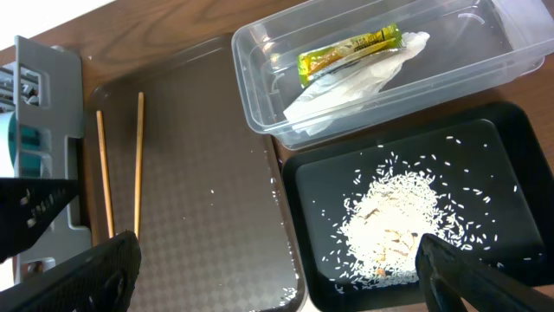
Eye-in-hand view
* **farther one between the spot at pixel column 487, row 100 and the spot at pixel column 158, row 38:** The spot at pixel column 158, row 38
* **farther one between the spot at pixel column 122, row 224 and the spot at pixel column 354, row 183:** The spot at pixel column 122, row 224
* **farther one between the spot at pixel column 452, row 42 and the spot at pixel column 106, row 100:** The spot at pixel column 106, row 100
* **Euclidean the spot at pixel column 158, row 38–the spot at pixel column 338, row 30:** 29.7 cm
